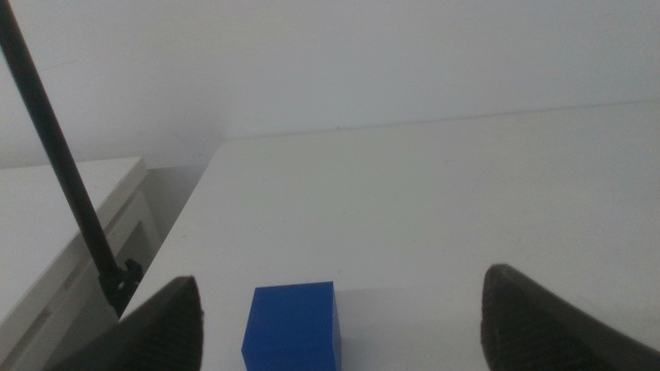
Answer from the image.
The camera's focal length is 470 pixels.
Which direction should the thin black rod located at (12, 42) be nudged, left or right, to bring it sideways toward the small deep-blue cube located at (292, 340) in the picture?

Right.

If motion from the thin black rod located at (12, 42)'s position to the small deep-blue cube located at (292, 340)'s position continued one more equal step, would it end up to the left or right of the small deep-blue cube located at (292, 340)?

Right.

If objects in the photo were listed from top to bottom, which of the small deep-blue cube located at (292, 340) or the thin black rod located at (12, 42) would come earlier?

The thin black rod.

